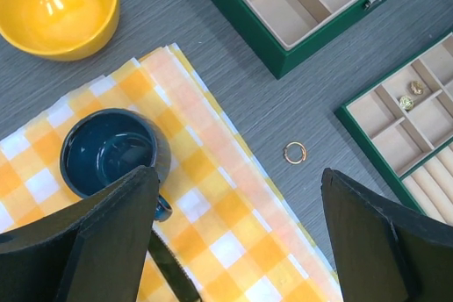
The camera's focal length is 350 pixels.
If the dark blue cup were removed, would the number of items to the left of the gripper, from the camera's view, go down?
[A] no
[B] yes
B
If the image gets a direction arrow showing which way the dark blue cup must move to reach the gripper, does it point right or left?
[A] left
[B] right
B
